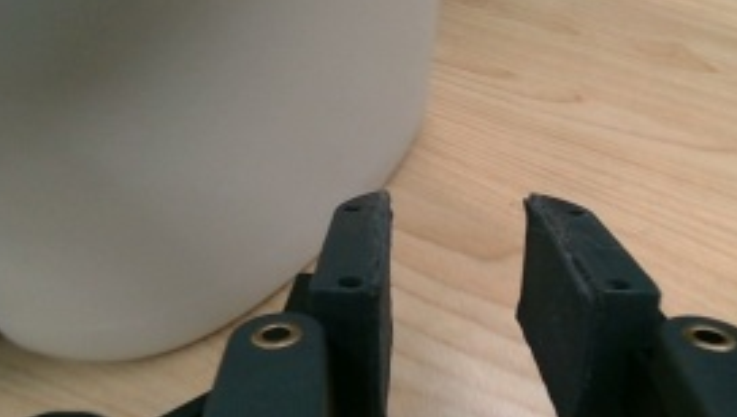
(1) More than 2 inches between the camera and the spot at pixel (x=74, y=201)? Return a boolean.
Solution: true
(2) Q: distance between the spot at pixel (x=41, y=380) and the bin at (x=136, y=104)?
Solution: 3.6 inches
(3) Checking: how far is the spot at pixel (x=359, y=288) from my camera right now?
Solution: 3.0 inches
